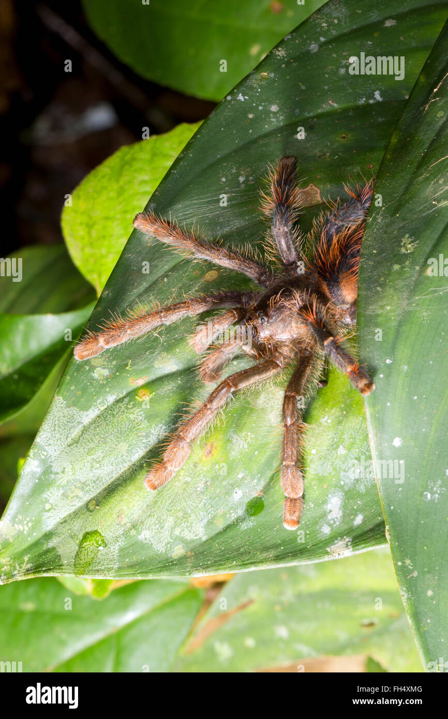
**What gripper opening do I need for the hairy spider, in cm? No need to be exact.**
11 centimetres

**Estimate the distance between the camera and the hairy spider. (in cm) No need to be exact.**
22 centimetres

